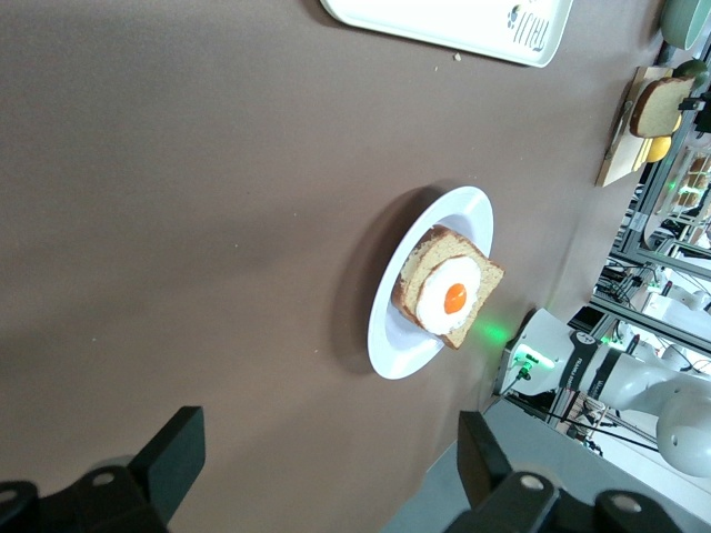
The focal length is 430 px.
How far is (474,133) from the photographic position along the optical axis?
0.457 m

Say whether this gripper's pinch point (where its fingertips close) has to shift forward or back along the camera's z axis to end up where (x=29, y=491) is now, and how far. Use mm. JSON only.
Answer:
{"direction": "back", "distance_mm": 65}

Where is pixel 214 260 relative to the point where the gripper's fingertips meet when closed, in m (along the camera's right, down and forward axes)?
(-0.081, -0.069, 0.109)

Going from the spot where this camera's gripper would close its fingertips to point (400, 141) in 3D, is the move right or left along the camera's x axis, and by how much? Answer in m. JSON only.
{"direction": "right", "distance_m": 0.046}

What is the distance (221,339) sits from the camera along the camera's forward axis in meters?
0.304

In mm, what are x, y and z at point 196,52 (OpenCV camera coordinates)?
(-82, -110, 215)

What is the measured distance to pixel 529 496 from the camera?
0.329 ft

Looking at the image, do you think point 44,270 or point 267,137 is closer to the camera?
point 44,270

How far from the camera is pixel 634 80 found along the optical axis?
834 mm

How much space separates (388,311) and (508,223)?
0.284 metres

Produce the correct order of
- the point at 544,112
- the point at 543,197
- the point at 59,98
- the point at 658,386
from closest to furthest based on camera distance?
the point at 59,98 < the point at 544,112 < the point at 543,197 < the point at 658,386

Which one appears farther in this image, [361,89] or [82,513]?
[361,89]

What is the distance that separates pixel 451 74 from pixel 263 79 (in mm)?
204

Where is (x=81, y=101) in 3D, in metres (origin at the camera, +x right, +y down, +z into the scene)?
(-0.122, -0.075, 0.188)

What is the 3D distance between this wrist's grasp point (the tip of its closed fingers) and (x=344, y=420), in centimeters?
34.7

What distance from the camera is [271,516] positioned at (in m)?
0.453

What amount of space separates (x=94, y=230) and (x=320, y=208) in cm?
15.6

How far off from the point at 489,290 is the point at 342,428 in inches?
9.32

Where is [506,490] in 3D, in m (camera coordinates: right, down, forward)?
(0.036, 0.053, 0.104)

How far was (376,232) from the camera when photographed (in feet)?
1.291

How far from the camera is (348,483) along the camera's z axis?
570mm

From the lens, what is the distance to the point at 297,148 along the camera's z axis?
0.287 metres

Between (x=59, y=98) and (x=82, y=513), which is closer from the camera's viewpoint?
(x=82, y=513)

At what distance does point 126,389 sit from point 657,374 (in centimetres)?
91.2

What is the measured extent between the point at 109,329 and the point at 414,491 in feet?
2.425

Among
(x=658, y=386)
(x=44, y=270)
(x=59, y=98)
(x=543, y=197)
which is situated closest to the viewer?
(x=59, y=98)

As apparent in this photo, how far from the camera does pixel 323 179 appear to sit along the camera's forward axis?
0.316 meters
